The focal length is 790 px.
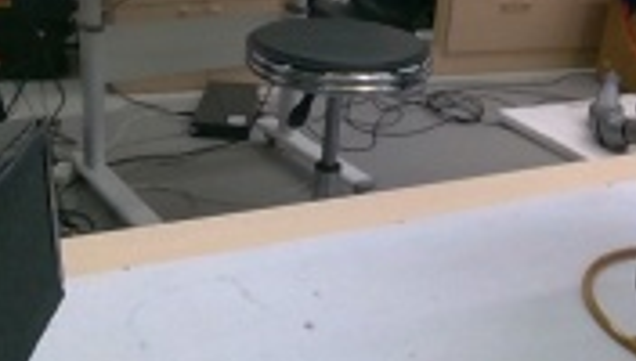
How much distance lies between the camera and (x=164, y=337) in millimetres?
429

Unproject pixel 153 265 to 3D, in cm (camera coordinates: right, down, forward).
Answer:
(-10.4, 5.3, 49.4)

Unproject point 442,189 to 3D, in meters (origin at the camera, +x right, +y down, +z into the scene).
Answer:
(0.098, 0.006, 0.639)

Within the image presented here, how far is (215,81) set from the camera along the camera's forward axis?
2737 mm

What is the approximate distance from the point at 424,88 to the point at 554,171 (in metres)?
2.38

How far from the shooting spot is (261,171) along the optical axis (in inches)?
87.89

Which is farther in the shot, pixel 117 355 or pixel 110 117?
pixel 110 117

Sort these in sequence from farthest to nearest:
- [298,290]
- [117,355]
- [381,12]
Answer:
1. [381,12]
2. [298,290]
3. [117,355]

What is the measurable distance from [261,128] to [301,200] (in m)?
0.41

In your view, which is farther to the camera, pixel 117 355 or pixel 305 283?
pixel 305 283

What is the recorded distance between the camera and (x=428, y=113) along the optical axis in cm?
278.2

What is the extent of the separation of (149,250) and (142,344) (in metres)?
0.11

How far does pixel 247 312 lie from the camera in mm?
457

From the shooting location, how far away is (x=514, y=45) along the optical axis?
3.22 meters

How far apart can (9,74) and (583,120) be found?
2.04m

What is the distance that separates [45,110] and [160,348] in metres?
2.32

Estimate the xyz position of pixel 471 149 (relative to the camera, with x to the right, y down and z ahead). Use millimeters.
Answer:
(477, -100, 2500)

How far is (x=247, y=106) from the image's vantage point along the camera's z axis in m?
2.53

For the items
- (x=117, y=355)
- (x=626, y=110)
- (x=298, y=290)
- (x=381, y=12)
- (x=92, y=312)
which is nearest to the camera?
(x=117, y=355)

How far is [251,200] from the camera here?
6.786 feet

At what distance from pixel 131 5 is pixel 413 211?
186.6cm

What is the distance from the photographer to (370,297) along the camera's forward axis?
48.0cm
